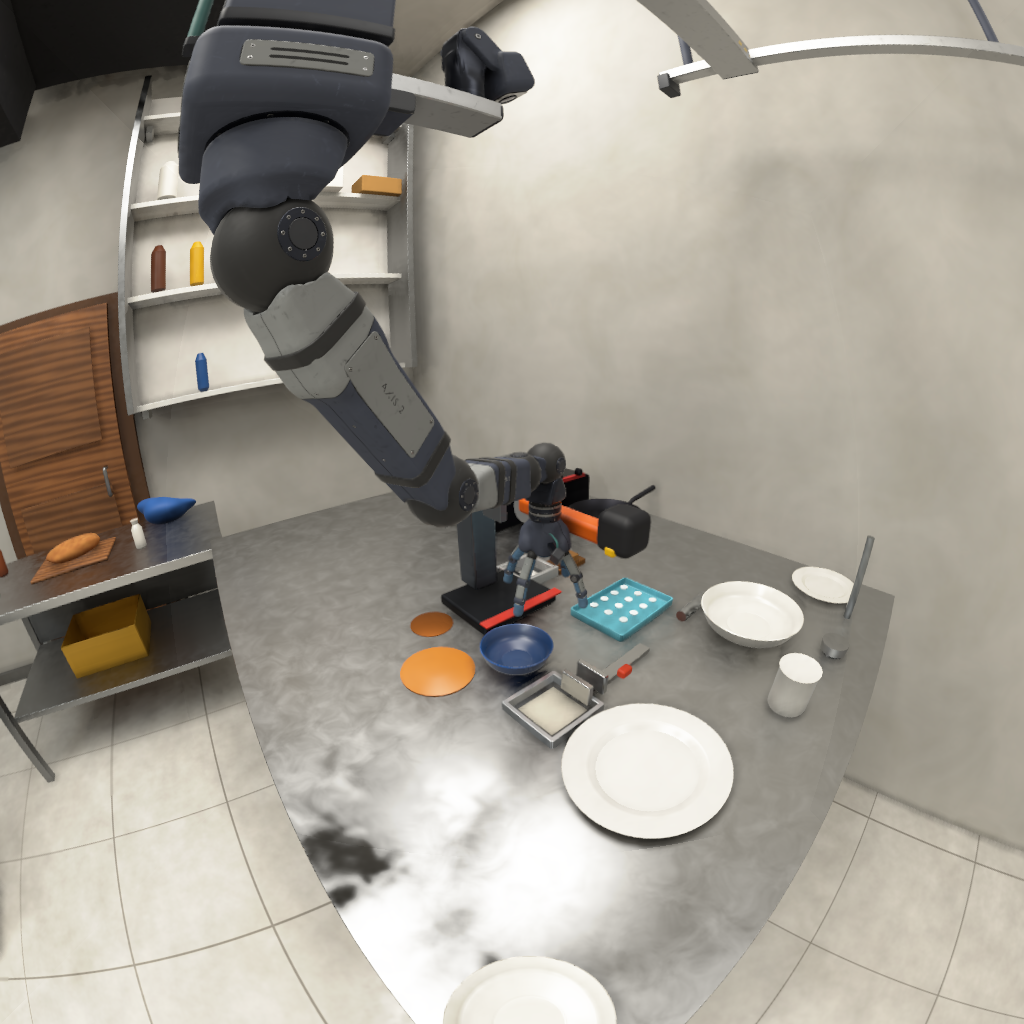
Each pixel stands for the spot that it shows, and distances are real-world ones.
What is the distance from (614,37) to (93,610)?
12.279 ft

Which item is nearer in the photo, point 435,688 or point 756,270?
point 435,688

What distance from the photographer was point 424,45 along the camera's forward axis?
178.3 cm

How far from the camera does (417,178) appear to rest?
245.6 centimetres

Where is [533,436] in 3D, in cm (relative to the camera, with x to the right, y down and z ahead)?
(11.1, -39.1, 225.8)

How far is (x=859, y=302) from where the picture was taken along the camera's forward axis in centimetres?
93.7

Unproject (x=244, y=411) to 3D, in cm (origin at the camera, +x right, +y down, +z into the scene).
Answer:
(-168.4, -63.3, 237.4)

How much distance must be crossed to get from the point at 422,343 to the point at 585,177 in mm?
1678

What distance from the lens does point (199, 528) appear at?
1676mm

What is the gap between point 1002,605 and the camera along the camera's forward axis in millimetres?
722

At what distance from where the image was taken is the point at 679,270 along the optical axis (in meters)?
1.388

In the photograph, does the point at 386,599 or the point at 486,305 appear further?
the point at 486,305

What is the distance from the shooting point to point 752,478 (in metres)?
1.407

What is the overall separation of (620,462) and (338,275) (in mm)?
1961

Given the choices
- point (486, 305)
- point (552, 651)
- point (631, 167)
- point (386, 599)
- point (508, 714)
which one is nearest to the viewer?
point (508, 714)

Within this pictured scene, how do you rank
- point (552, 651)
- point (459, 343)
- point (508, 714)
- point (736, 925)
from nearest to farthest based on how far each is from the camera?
point (736, 925) < point (508, 714) < point (552, 651) < point (459, 343)

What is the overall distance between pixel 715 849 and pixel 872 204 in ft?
5.406

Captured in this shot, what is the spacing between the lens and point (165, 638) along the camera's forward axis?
1.650 metres

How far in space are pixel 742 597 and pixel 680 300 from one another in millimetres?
1089

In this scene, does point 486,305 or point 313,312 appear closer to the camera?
point 313,312

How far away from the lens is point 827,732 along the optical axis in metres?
0.592

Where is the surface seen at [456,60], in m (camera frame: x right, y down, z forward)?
(-0.060, -0.492, 0.296)

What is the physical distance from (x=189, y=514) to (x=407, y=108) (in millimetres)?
2265
